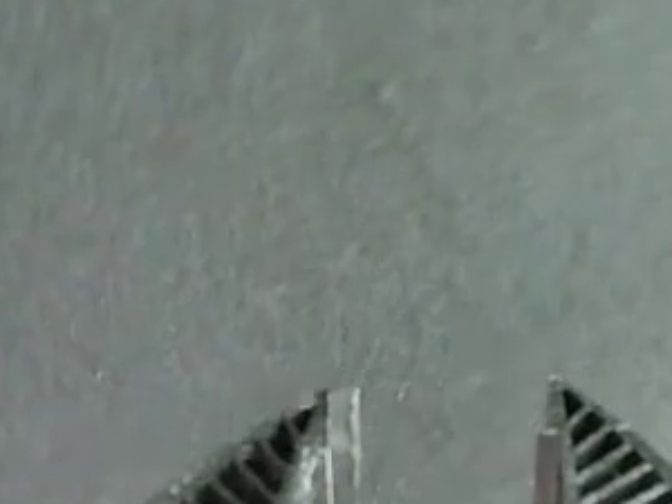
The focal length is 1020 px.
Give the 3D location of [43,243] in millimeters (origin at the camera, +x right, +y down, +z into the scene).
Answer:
(-64, -2, 232)

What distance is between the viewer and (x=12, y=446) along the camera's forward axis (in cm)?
24.4

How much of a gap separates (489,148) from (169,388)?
9.1 centimetres

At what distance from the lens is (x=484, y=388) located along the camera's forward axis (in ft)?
0.742

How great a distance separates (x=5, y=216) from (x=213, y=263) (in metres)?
0.046

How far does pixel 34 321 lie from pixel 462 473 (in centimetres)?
10.2

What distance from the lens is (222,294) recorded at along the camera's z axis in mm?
230

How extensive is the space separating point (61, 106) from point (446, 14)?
0.273 ft

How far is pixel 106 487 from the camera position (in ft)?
0.800

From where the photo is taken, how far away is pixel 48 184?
0.228 m

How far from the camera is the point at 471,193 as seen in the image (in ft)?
0.717

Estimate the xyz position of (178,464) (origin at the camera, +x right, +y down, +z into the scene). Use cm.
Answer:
(-3.7, 5.0, 24.2)

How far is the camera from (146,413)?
0.785ft

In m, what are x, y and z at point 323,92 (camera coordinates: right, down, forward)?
(-0.002, -0.034, 0.217)

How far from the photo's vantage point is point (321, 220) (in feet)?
0.731

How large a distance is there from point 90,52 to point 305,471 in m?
0.130

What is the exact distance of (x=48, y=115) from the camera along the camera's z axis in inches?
8.79

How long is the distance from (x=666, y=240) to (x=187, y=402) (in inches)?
4.50
